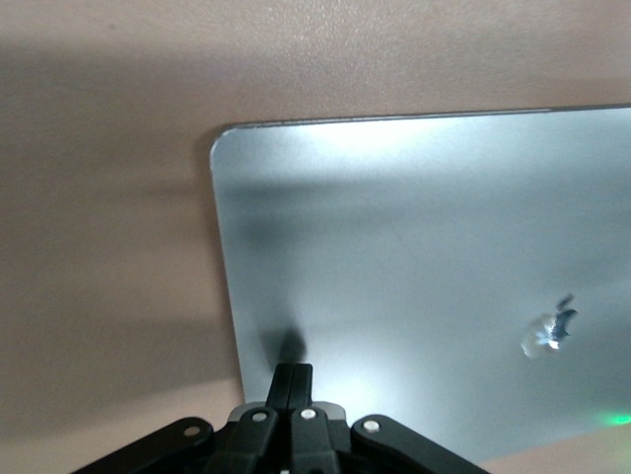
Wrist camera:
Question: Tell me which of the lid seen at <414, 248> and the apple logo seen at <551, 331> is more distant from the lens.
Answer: the apple logo

